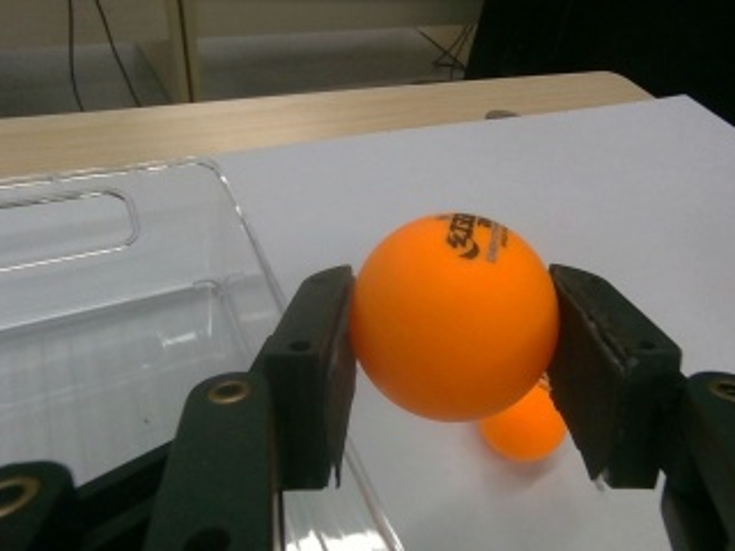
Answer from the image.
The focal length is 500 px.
Prompt: distance camera the spot at pixel 380,421
a. 474 millimeters b. 54 millimeters c. 111 millimeters d. 230 millimeters
Response: d

Prompt: I need the actual distance from the spot at pixel 207,168 to the spot at pixel 469,513, not the on-screen one.
a. 122 millimeters b. 182 millimeters c. 82 millimeters d. 272 millimeters
Response: b

Prompt: Who is nearer to the camera, the spot at pixel 207,168 or the spot at pixel 203,56?
a. the spot at pixel 203,56 b. the spot at pixel 207,168
Response: b

Prompt: Which one is closer up, the spot at pixel 483,242 or the spot at pixel 579,173?
a. the spot at pixel 579,173 b. the spot at pixel 483,242
Response: b

